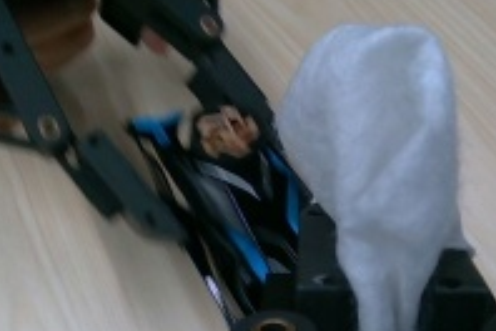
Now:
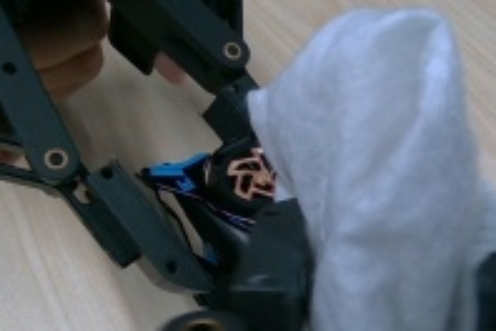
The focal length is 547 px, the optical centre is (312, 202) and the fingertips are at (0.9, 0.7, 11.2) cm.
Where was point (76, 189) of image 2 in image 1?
[66, 152]
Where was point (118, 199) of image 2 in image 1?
[104, 162]
